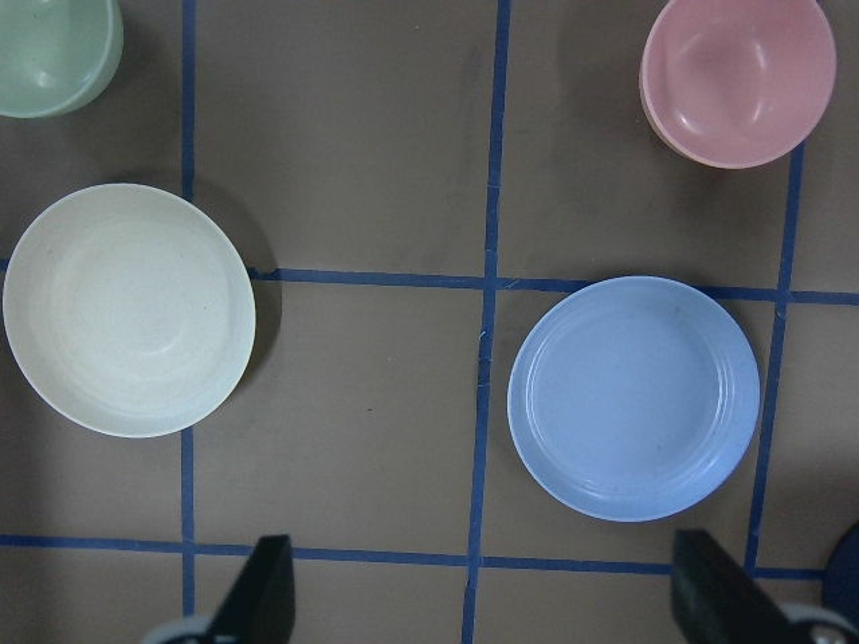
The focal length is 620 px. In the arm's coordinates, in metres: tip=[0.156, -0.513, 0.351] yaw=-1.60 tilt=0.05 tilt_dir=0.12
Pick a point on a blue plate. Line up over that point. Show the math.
Blue plate: pixel (634, 395)
Spot straight below the gripper: (451, 365)
Offset right in the picture ≈ 0.151 m
Offset up in the picture ≈ -0.028 m
Picture right, in the arm's axes = (cos(yaw), sin(yaw)) = (cos(-1.60), sin(-1.60)) = (-0.029, -1.000)
Picture up, in the arm's axes = (-sin(yaw), cos(yaw)) = (1.000, -0.029)
Move = offset right × picture right + offset up × picture up = 0.151 × (-0.029, -1.000) + (-0.028) × (1.000, -0.029) = (-0.032, -0.150) m
New position = tip + move = (0.156, -0.513) + (-0.032, -0.150) = (0.124, -0.663) m
Distance to move = √((-0.032)² + (-0.150)²) = 0.153 m
Lined up already (within 0.02 m)? 0.153 ≥ 0.02, so no
